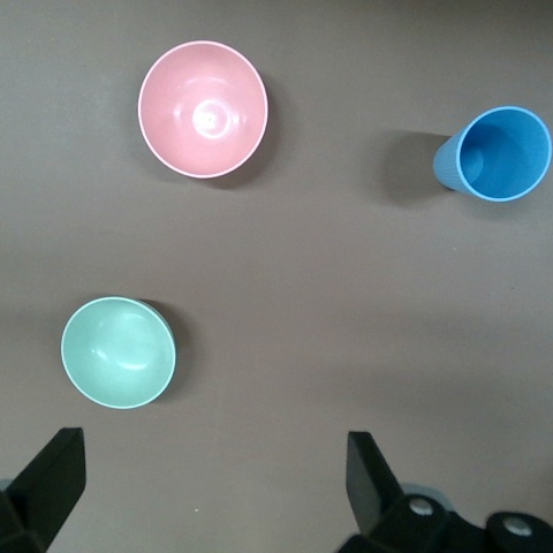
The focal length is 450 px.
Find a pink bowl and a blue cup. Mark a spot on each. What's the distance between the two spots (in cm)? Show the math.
Pink bowl: at (202, 97), depth ≈ 49.5 cm
Blue cup: at (495, 160), depth ≈ 47.2 cm
Gap in the image plane ≈ 32.5 cm
Depth gap = 49.5 − 47.2 = 2.3 cm
Distance = √(gap in the image plane² + depth gap²) = √(32.5² + 2.3²) = 32.6 cm
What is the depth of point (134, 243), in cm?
54.4
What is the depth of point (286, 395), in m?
0.56
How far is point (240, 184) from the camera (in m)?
0.52
